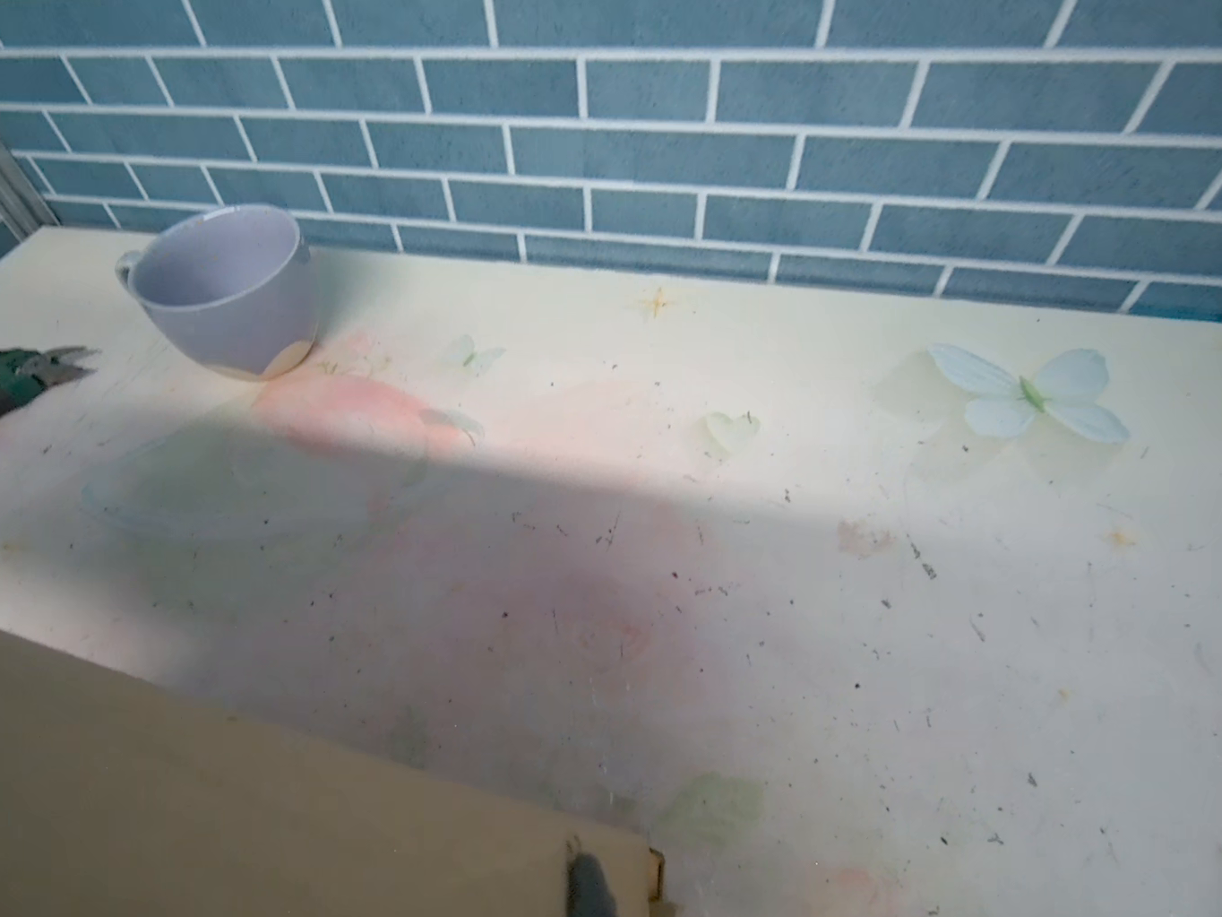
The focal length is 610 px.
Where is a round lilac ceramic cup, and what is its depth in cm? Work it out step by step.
Pixel: (207, 253)
Edges: (191, 219), (270, 376)
Size in the image = √((270 - 191)² + (376 - 219)²) = 176 px
Actual size ≈ 12.8 cm
Depth = focal length · actual size / size in the image = 610 · 12.8 / 176 = 44.4 cm
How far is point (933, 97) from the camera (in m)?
0.386
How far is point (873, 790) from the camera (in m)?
0.268
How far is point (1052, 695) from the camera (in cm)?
28.4
